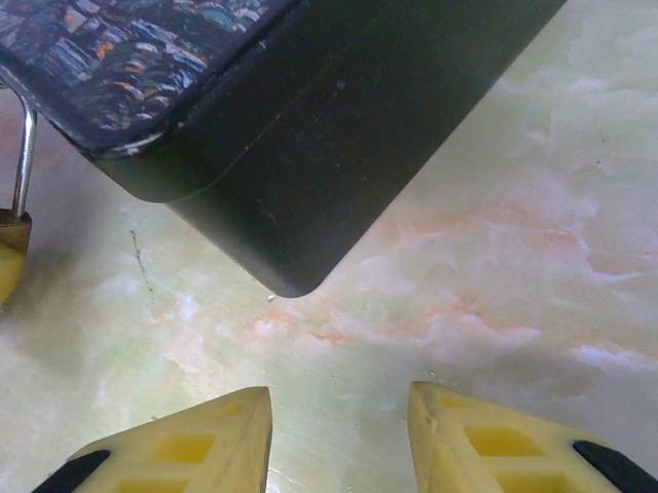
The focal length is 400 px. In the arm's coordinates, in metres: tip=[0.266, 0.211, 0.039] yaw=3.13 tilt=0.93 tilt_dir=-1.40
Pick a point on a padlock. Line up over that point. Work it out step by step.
Padlock: at (14, 220)
Spot straight below the gripper: (363, 413)
Offset right in the image: about -0.132 m
Offset up in the image: about 0.073 m
Image right, in the arm's axes = (cos(yaw), sin(yaw)) = (cos(3.13), sin(3.13)) = (-1.000, 0.012)
Image up, in the arm's axes = (-sin(yaw), cos(yaw)) = (-0.012, -1.000)
Move = offset right * image right + offset up * image up = -0.132 * (-1.000, 0.012) + 0.073 * (-0.012, -1.000) = (0.131, -0.075) m
Goal = tip + move = (0.266, 0.211) + (0.131, -0.075) = (0.397, 0.136) m
Distance to move = sqrt(0.131^2 + (-0.075)^2) = 0.151 m
Lined up to begin with (within 0.02 m)? 0.151 >= 0.02, so no
